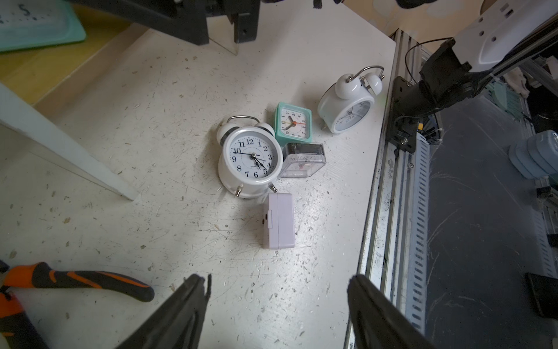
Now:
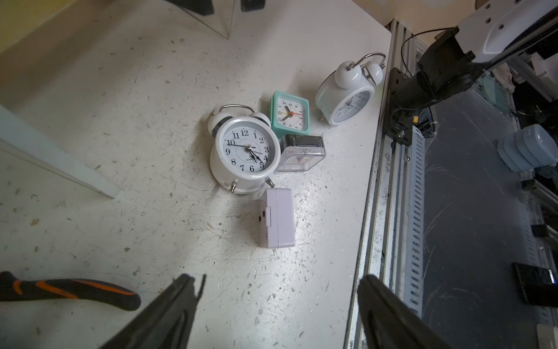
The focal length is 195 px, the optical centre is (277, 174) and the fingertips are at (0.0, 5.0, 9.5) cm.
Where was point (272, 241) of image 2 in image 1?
[273, 242]
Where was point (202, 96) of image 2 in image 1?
[212, 108]
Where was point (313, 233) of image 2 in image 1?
[315, 237]
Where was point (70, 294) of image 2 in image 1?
[95, 284]
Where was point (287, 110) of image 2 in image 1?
[290, 119]
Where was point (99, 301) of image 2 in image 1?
[119, 291]
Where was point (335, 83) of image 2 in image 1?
[336, 94]
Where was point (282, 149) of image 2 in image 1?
[284, 157]
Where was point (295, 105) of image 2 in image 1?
[298, 115]
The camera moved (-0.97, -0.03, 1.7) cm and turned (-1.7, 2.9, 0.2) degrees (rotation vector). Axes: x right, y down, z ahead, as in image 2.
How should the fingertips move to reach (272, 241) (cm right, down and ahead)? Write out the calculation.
Match in image 1: (273, 242)
Lens distortion: small
Corrected for the turn = (273, 242) rotated by (1.7, -2.9, -0.2) degrees = (263, 236)
Shift in x = 263 - 272 = -9 px, too small to triangulate
Depth: about 19.6 cm
Right of the camera: about -0.5 cm
Down from the camera: about 6.3 cm
Offset = (right, down, depth) - fingertips = (-0.5, 6.3, 19.6) - (0.0, 5.0, 9.5) = (-0.5, 1.3, 10.1) cm
Between the fingers? no
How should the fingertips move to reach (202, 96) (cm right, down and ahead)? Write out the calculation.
Match in image 1: (212, 108)
Lens distortion: small
Corrected for the turn = (212, 108) rotated by (1.7, -2.9, -0.2) degrees = (200, 100)
Shift in y = 100 - 96 = 4 px, too small to triangulate
Depth: about 27.9 cm
Right of the camera: about -10.8 cm
Down from the camera: about -10.5 cm
Offset = (right, down, depth) - fingertips = (-10.8, -10.5, 27.9) - (0.0, 5.0, 9.5) = (-10.8, -15.5, 18.4) cm
Between the fingers? no
